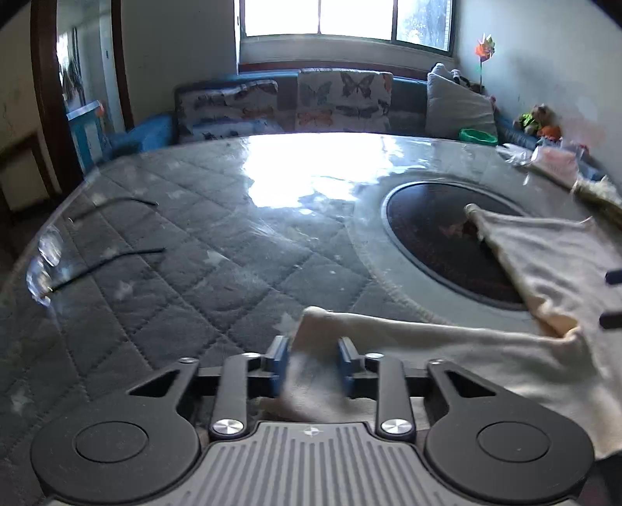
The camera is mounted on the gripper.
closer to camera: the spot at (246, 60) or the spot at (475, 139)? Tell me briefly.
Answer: Pretty sure it's the spot at (475, 139).
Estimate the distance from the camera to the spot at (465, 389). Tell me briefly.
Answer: Maybe 0.08 metres.
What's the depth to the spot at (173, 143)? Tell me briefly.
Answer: Roughly 1.34 metres from the viewpoint.
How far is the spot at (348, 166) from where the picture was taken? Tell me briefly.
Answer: I'd say 0.39 metres.
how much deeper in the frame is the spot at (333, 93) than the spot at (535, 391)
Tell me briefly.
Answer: by 1.37 metres
